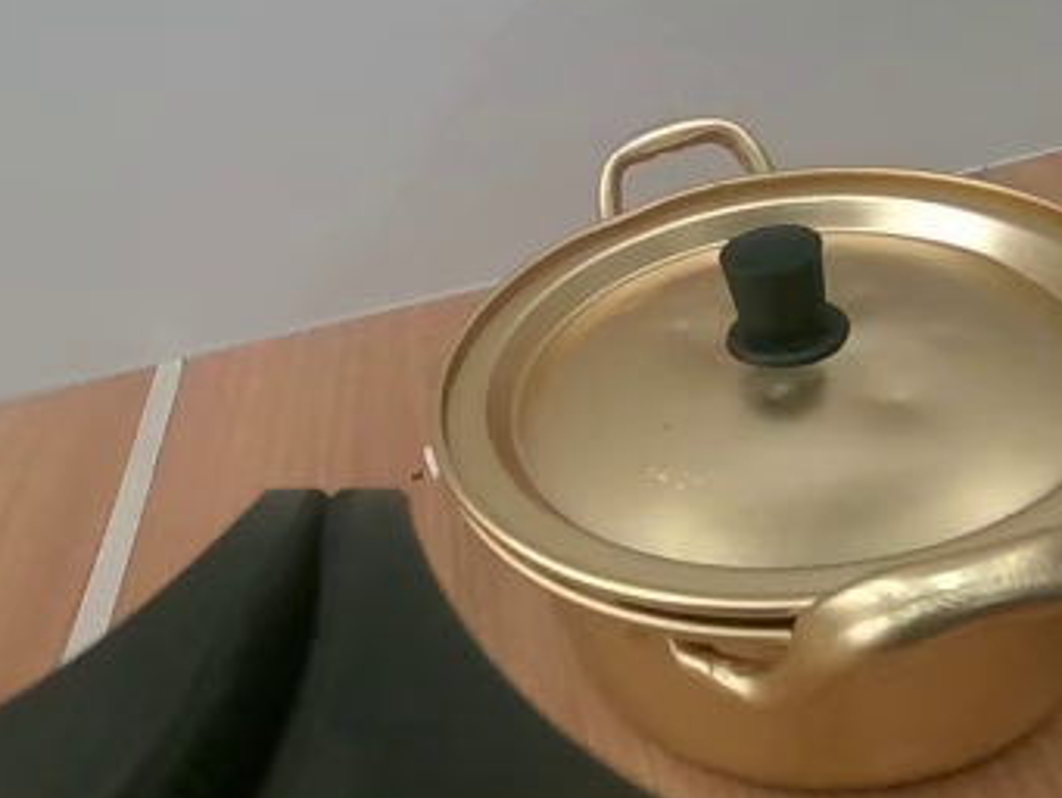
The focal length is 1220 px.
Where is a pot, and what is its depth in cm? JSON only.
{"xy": [823, 441], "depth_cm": 24.7}
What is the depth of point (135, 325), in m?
0.50
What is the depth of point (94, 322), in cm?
50.1
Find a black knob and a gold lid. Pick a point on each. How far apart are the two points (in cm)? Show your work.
Black knob: pixel (773, 269), depth ≈ 26.6 cm
Gold lid: pixel (1016, 378), depth ≈ 25.2 cm
Offset across the image ≈ 5.3 cm
Depth offset = 26.6 - 25.2 = 1.4 cm
Straight-line distance = √(offset across the image² + depth offset²) = √(5.3² + 1.4²) = 5.5 cm
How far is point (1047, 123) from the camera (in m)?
0.48
